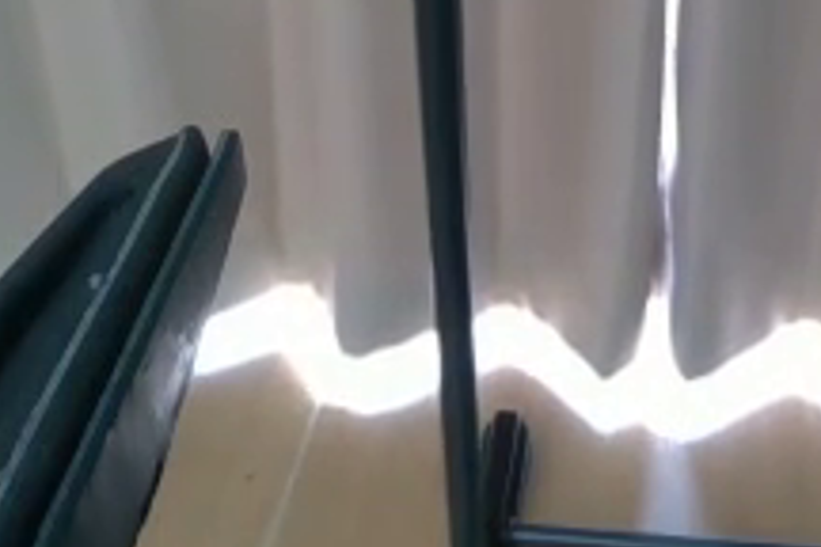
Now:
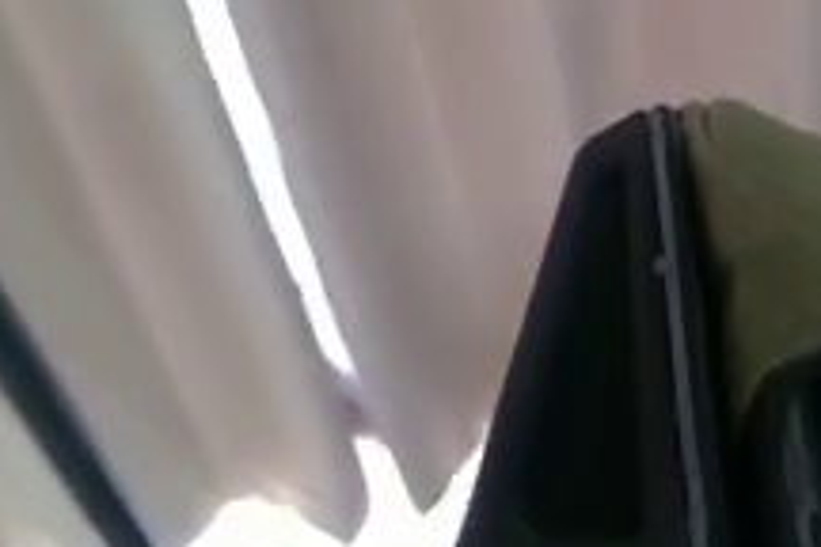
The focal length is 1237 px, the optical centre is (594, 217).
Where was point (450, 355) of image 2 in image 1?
[774, 208]
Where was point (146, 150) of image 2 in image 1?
out of view
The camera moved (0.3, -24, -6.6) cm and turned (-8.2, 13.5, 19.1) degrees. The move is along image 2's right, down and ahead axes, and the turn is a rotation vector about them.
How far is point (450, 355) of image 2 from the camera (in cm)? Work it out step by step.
In image 1: (774, 208)
Lens distortion: small
With the camera's turn undone = (774, 208) rotated by (8.2, -13.5, -19.1) degrees = (444, 22)
Parallax in y = 22 - 355 = -333 px
Pixels from centre = 22 - 217 = -195 px
Depth = (focal length * move down - pixels from centre * move ahead) / parallax = (1237 * (-24) - (-195) * (-6.6)) / (-333) = (-29688 - 1287) / (-333) = -30975 / (-333) = 93.0 cm
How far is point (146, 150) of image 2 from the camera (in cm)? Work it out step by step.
In image 1: out of view, so can't triangulate
Estimated depth ≈ 72.7 cm
